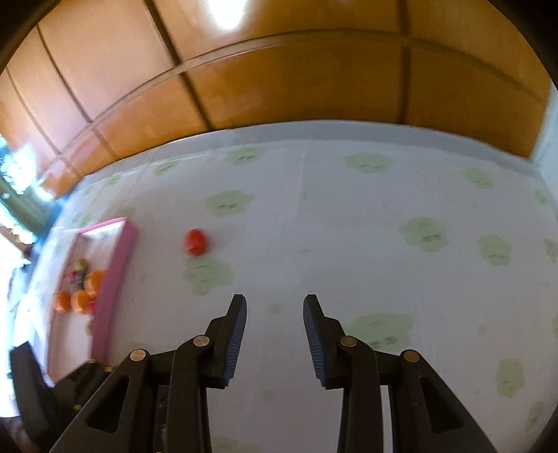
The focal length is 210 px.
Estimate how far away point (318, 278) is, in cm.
19.0
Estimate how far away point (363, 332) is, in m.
0.156
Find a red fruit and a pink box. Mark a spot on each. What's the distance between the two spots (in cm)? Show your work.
Red fruit: pixel (196, 242), depth ≈ 22.1 cm
Pink box: pixel (117, 275), depth ≈ 22.9 cm
Difference across the image ≈ 13.4 cm
Depth difference = 22.9 − 22.1 = 0.8 cm
Straight-line distance = √(difference across the image² + depth difference²) = √(13.4² + 0.8²) = 13.4 cm
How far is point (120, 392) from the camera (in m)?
0.043
